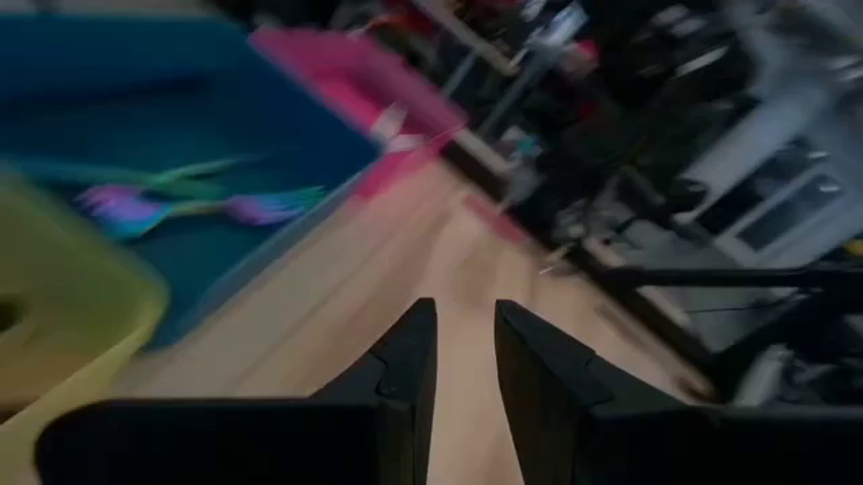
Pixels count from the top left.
Input: the depth at the yellow bin located at (82, 294)? I need it in inches. Roughly is fine.
Output: Close to 7 in.
Input: Is the yellow bin located at (82, 294) leftwards compared to the claw?
Output: yes
